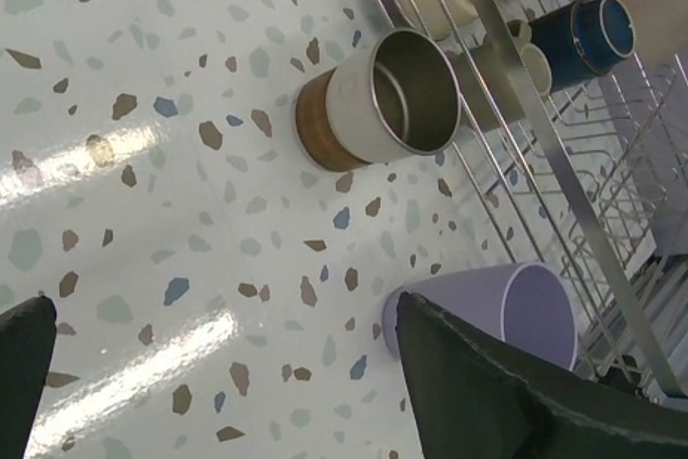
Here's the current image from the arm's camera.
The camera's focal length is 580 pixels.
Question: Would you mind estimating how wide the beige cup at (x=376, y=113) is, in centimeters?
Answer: 6.6 cm.

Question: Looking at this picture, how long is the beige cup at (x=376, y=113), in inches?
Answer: 4.1 in.

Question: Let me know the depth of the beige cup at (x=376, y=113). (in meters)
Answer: 0.322 m.

